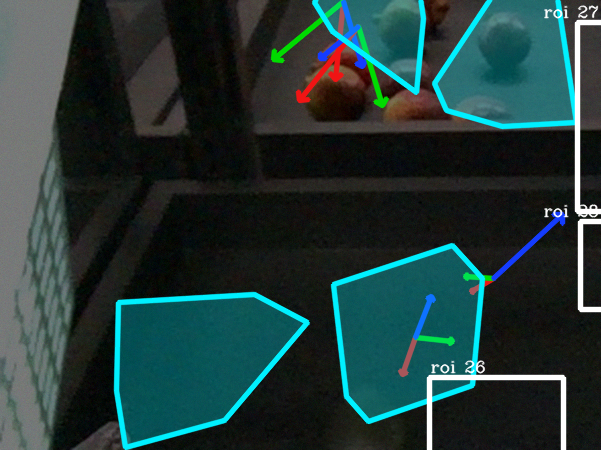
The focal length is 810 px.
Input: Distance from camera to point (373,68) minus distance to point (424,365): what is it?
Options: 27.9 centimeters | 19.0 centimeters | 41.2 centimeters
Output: 41.2 centimeters
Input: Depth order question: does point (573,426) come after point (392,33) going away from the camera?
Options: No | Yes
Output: No
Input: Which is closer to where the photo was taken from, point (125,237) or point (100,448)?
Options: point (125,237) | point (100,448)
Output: point (100,448)
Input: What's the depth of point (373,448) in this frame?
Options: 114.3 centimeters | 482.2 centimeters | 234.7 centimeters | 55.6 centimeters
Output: 55.6 centimeters
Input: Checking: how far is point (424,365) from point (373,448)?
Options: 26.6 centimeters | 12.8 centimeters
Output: 12.8 centimeters
